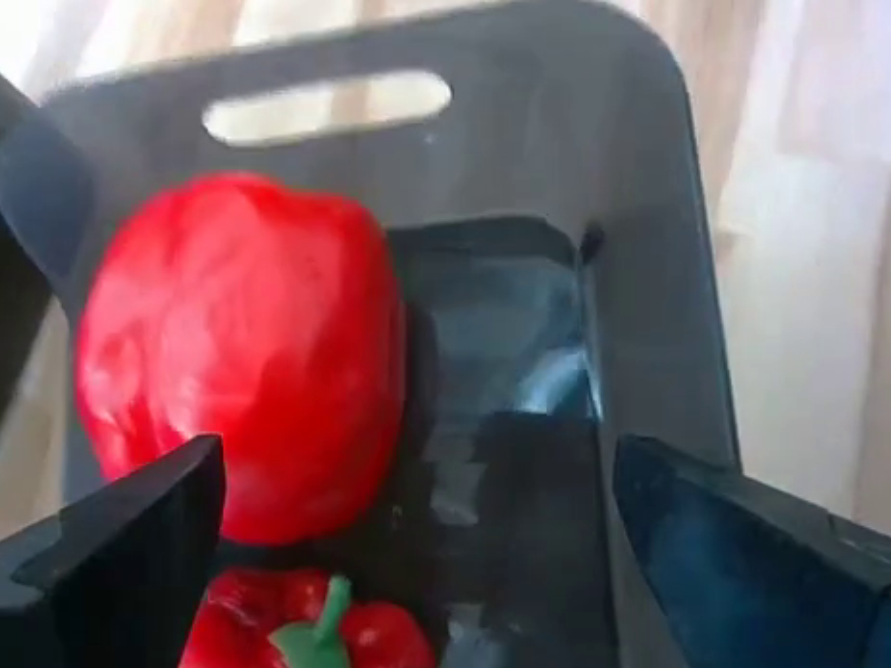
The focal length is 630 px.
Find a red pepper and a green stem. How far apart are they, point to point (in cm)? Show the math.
Red pepper: pixel (281, 638), depth ≈ 14.1 cm
Green stem: pixel (333, 626), depth ≈ 14.6 cm
Offset across the image ≈ 1.2 cm
Depth offset = 14.6 − 14.1 = 0.5 cm
Distance = √(offset across the image² + depth offset²) = √(1.2² + 0.5²) = 1.3 cm
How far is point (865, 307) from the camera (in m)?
0.167
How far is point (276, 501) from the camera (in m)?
0.134
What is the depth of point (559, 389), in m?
0.180
